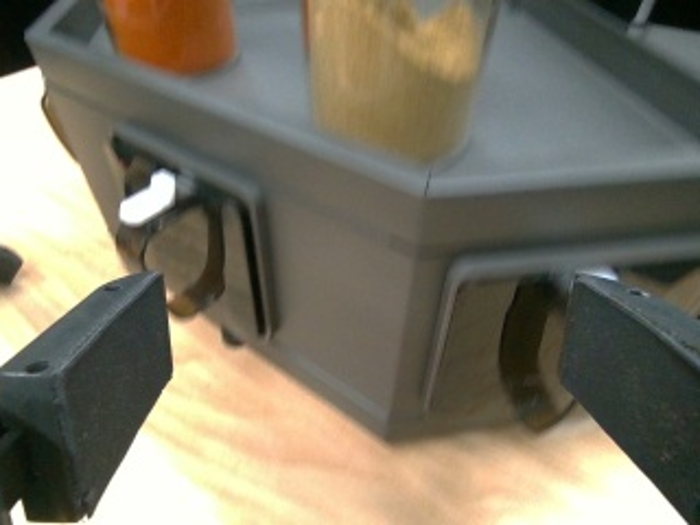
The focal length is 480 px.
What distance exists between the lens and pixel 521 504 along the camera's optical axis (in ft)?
0.420

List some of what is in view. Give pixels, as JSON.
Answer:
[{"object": "small white latch", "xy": [147, 197]}]

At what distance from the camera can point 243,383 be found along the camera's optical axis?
0.150 meters

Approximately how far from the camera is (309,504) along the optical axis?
124 millimetres

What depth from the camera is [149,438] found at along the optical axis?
135 millimetres

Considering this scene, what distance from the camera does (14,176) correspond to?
0.306m

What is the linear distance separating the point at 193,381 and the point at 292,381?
32 mm

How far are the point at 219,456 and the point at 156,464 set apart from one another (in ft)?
0.058

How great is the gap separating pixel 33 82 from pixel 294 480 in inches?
18.26

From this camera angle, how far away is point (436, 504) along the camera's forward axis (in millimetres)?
126

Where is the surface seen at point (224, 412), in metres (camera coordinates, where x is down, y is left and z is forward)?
(0.046, 0.038, 0.143)

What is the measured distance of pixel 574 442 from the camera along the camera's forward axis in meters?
0.142

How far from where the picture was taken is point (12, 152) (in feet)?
1.078

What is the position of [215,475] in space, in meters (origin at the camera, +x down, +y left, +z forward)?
(0.059, 0.037, 0.129)
